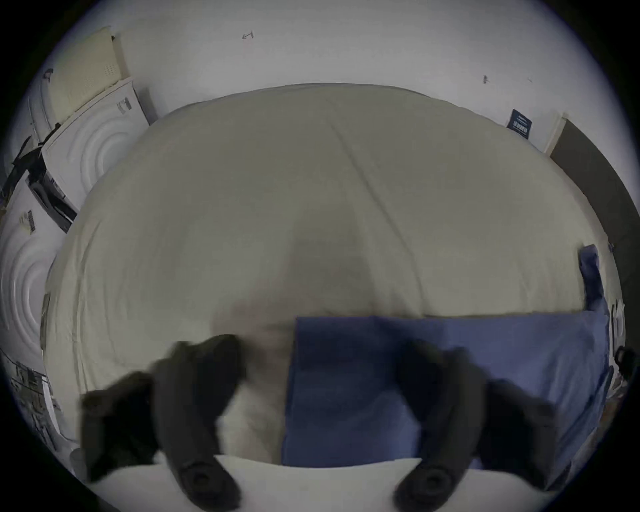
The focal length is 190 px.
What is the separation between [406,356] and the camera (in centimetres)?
8.7

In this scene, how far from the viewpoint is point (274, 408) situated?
8.0 cm

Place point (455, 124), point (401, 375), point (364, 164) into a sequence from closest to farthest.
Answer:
point (401, 375) → point (364, 164) → point (455, 124)

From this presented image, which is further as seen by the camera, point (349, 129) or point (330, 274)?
point (349, 129)

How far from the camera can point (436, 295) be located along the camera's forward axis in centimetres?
10.8

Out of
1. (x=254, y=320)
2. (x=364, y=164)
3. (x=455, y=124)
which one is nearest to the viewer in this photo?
(x=254, y=320)

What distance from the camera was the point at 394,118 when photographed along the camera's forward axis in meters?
0.266

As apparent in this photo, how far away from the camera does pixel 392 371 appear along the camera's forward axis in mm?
88

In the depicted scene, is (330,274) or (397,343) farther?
(330,274)

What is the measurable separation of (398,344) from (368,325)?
21 mm

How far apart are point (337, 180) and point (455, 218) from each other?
0.371 ft

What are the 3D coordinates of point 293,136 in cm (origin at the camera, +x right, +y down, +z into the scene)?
(-3.6, -16.1, 21.8)

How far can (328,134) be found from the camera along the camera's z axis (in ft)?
0.708

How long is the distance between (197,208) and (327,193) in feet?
0.414

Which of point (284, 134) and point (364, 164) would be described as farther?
point (284, 134)

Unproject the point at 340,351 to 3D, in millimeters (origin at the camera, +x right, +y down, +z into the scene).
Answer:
(11, 51, 95)

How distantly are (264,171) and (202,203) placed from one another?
0.231ft

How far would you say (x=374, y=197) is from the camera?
0.151 meters

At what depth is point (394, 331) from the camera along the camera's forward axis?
0.319 feet

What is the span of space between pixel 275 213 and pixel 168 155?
30.5 centimetres

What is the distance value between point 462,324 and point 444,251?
56 millimetres

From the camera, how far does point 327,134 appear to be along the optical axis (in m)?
0.217

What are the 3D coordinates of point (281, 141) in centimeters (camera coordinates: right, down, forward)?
(-5.0, -14.9, 21.1)
